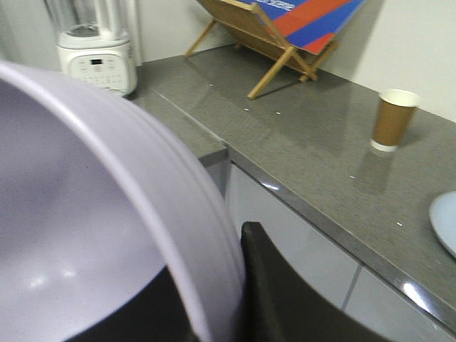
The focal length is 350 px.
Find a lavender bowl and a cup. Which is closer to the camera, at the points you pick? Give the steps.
Lavender bowl: pixel (92, 214), depth: about 16.1 cm
Cup: pixel (394, 118), depth: about 79.9 cm
Comparison: 16.1 < 79.9
Closer to the camera: lavender bowl
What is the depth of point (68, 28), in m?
1.006
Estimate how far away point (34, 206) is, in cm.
15.6
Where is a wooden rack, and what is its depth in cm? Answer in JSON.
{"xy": [267, 43], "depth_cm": 113.5}
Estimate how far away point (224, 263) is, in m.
0.085
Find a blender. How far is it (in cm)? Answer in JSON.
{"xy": [94, 44], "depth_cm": 94.9}
